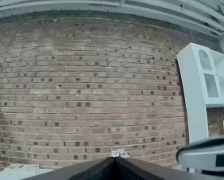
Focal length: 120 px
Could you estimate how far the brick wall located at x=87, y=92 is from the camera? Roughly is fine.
1108 mm
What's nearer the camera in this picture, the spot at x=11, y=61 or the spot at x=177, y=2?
the spot at x=11, y=61
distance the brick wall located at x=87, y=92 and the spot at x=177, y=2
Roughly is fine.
1639 mm
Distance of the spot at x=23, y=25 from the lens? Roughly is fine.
1212 mm
